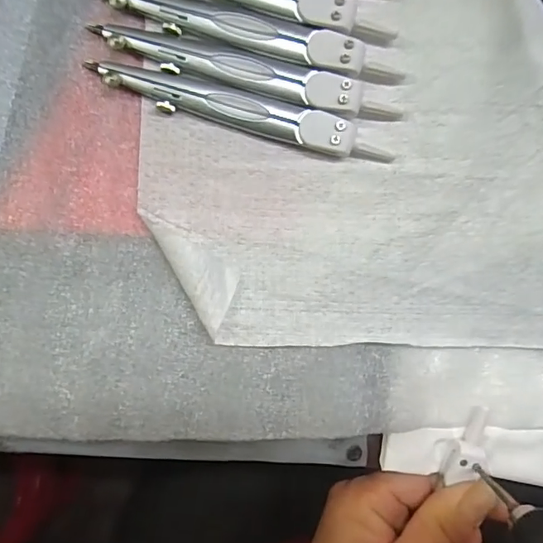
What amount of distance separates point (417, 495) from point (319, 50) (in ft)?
0.662

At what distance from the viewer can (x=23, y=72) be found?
200mm

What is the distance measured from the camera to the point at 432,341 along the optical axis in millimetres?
216

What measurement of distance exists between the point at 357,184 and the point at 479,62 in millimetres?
73

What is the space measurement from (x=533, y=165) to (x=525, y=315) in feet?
0.222

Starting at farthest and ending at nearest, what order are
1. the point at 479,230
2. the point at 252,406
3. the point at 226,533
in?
the point at 226,533, the point at 479,230, the point at 252,406

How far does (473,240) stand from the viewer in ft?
0.711

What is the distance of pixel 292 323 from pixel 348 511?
0.303ft

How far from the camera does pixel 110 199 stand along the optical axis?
8.08 inches

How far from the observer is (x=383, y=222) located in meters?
0.211

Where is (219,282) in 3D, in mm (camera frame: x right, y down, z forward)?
(-21, 5, 198)

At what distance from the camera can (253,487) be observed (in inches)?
12.50

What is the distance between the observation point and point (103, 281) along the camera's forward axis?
200mm

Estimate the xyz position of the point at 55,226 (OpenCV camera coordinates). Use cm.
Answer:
(-8.9, -1.9, 20.1)

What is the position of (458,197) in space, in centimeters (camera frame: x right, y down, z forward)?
(8.2, -3.3, 21.4)

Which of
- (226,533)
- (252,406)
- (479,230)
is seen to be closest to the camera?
(252,406)

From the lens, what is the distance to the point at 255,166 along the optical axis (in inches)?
8.24

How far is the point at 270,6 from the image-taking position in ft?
0.650

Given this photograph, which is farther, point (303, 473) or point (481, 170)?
point (303, 473)

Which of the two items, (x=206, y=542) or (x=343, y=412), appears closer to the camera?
(x=343, y=412)

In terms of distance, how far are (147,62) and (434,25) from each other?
122 mm

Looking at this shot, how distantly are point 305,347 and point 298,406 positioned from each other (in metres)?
0.024

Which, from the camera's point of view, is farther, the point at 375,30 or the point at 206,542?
the point at 206,542
